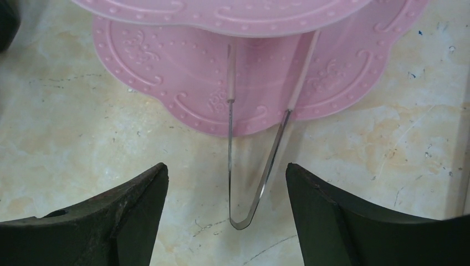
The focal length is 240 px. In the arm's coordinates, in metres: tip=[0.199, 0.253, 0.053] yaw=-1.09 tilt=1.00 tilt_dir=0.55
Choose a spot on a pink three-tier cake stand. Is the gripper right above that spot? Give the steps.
Pink three-tier cake stand: at (247, 64)
Going straight down, the gripper lands at: (235, 167)
Error right in the image ≈ 0.010 m
Error up in the image ≈ 0.082 m
Image right, in the arm's axes = (cos(yaw), sin(yaw)) = (cos(-1.09), sin(-1.09)) = (0.462, -0.887)
Image up, in the arm's axes = (-sin(yaw), cos(yaw)) = (0.887, 0.462)
Move = error right × image right + error up × image up = 0.010 × (0.462, -0.887) + 0.082 × (0.887, 0.462) = (0.077, 0.029) m
Target = tip + move = (0.199, 0.253) + (0.077, 0.029) = (0.276, 0.282) m
Length of the move = √(0.077² + 0.029²) = 0.082 m
Lined up (within 0.02 m)? 0.082 ≥ 0.02, so no
